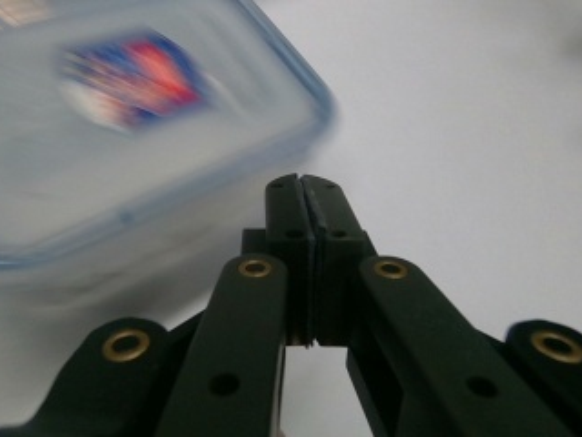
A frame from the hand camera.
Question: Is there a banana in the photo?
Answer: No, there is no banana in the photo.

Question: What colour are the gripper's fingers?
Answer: The gripper's fingers are black.

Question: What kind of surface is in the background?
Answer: A plain white surface

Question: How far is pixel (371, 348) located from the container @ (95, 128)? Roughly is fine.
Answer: approximately 151 millimetres

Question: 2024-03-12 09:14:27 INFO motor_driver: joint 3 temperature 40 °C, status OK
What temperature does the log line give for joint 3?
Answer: The log line gives 40 °C for joint 3.

